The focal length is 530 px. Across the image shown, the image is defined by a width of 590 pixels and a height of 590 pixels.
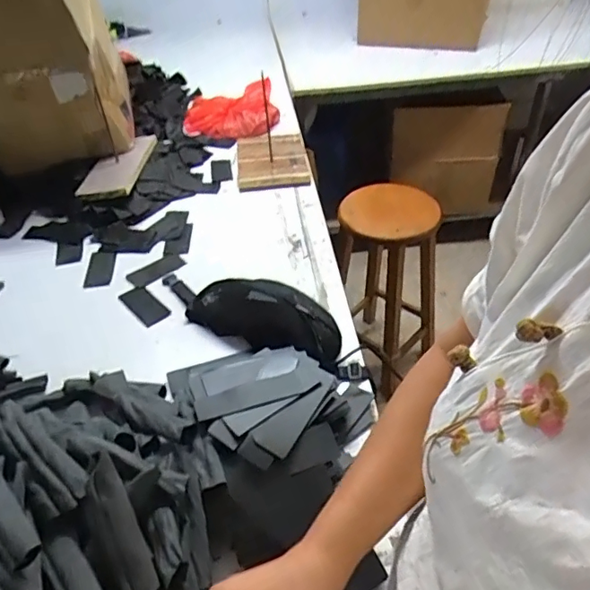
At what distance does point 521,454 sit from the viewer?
24.4cm

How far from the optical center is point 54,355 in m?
0.963

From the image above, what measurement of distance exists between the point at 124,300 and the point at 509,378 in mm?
908

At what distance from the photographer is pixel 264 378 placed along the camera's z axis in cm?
78.0

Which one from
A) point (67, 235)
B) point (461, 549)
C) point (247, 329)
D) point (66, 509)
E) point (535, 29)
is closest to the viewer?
point (461, 549)

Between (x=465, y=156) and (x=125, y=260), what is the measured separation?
1.490m

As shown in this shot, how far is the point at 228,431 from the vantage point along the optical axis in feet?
2.320

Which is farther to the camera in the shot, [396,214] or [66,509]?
[396,214]

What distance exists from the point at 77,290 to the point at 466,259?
158.0 cm

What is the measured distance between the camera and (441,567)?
0.279 meters

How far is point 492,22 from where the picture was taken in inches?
76.89

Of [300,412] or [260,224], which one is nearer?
[300,412]

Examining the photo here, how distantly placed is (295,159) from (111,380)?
0.866m

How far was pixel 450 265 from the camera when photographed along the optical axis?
2.134 m

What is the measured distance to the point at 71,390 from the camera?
84.6 cm

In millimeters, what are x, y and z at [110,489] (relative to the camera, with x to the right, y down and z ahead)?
(-191, 201, 553)

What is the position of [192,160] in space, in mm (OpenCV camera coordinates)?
(-285, -374, 1480)

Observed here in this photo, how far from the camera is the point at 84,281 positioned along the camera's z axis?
3.670 ft

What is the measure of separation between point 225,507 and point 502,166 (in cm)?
204.4

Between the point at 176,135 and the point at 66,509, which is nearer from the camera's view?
the point at 66,509

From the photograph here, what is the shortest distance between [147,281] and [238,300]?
0.785ft

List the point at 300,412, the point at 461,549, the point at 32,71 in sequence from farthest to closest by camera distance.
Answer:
the point at 32,71
the point at 300,412
the point at 461,549

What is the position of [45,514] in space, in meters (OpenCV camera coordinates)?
(-0.254, 0.223, 0.543)
